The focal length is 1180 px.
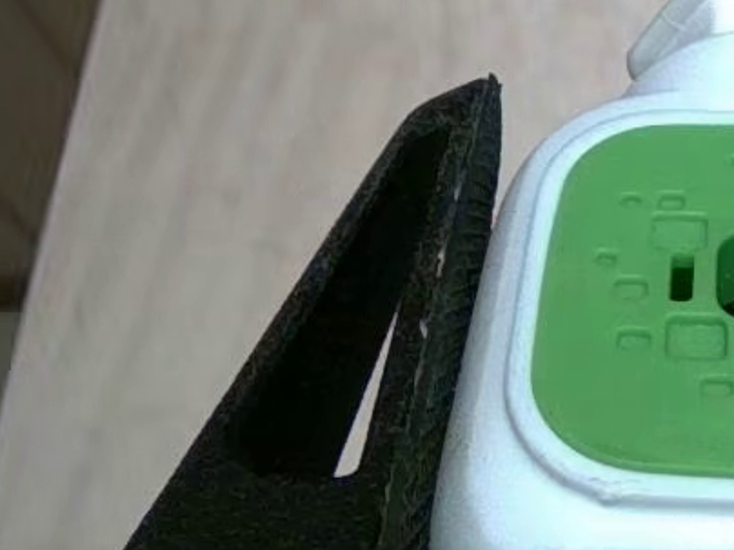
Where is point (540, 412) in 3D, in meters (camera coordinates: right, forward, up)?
(0.011, 0.074, -0.009)

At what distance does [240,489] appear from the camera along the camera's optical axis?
76 mm

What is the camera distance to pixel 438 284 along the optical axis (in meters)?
0.09

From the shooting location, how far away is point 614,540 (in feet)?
0.22

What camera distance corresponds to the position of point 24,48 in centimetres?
78.7

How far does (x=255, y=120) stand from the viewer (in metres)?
0.25

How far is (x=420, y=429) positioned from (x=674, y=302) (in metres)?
0.02

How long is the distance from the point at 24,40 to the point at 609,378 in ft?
2.47

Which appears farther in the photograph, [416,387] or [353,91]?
[353,91]

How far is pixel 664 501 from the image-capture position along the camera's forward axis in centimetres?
6.8

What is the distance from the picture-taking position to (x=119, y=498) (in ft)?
0.74

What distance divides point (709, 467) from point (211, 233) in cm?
18.3

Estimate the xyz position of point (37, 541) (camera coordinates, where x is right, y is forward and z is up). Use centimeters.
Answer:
(-5.4, 22.8, -4.5)

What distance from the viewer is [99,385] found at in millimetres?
236

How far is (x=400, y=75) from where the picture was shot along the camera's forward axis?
24.9 centimetres

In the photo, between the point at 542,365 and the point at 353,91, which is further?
the point at 353,91

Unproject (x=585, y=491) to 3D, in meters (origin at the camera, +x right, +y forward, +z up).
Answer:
(0.013, 0.070, -0.013)

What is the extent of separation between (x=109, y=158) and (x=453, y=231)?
0.570 feet

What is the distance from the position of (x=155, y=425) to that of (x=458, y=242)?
14.7cm

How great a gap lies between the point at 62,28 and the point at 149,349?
56.3 centimetres
